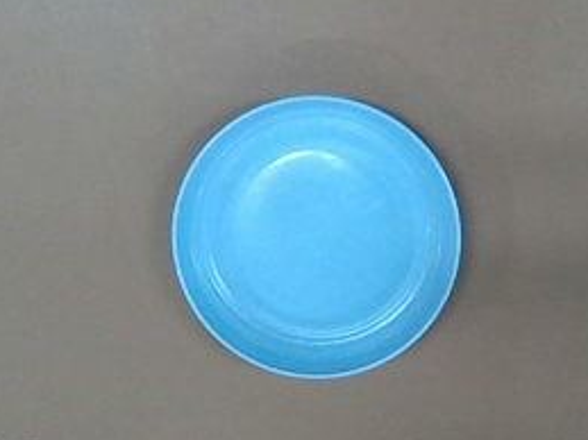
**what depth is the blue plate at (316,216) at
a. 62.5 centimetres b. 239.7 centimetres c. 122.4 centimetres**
a

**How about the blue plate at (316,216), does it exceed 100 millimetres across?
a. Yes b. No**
a

